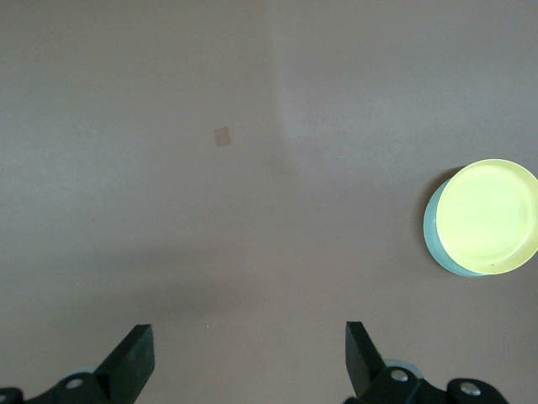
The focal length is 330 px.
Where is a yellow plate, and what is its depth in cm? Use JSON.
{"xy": [486, 218], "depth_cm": 53.5}
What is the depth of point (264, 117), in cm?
53.0
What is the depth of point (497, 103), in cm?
53.9
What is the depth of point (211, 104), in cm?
52.7
